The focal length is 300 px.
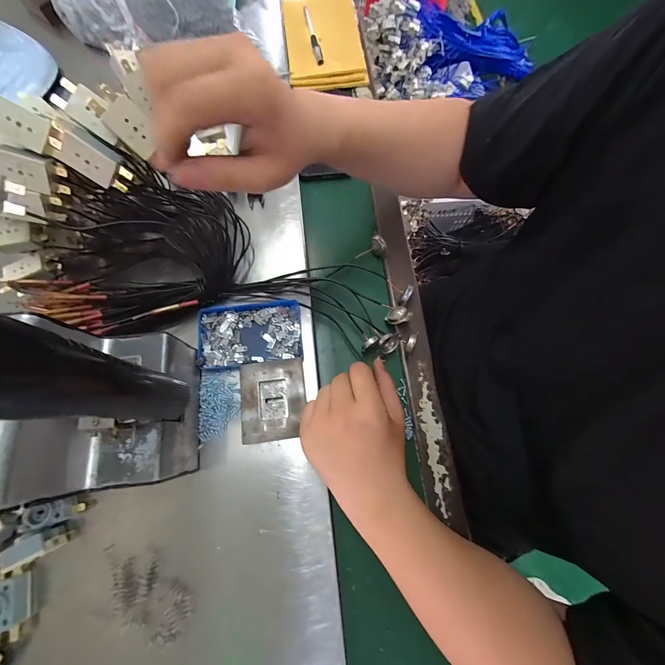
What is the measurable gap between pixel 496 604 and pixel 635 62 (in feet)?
1.268

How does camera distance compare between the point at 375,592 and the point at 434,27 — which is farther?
the point at 434,27

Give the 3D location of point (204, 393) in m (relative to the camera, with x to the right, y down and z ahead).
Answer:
(-0.138, 0.066, 0.323)

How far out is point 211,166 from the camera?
18.6cm

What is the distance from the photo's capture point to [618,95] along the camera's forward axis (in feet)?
0.620

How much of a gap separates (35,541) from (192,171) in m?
0.343

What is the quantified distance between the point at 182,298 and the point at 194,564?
0.869ft

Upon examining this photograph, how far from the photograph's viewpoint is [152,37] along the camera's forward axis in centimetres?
45.1

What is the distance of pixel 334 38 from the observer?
0.507 m

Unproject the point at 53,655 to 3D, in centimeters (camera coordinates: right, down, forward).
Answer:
(-26.0, 30.1, 27.9)

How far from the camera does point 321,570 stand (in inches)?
11.02

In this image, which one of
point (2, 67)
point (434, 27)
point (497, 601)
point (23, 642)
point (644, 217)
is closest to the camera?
point (644, 217)

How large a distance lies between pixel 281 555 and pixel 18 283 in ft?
1.244

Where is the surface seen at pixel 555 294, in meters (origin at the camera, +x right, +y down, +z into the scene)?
(0.187, -0.031, 0.251)

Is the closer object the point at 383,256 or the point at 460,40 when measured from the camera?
the point at 383,256

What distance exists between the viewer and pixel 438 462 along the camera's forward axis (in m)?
0.328

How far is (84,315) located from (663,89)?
492mm

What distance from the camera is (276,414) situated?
0.987 feet

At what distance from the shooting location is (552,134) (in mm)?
232

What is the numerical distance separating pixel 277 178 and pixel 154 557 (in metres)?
0.348

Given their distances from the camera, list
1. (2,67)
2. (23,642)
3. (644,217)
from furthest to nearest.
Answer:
(2,67) → (23,642) → (644,217)

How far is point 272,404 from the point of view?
30.7 cm
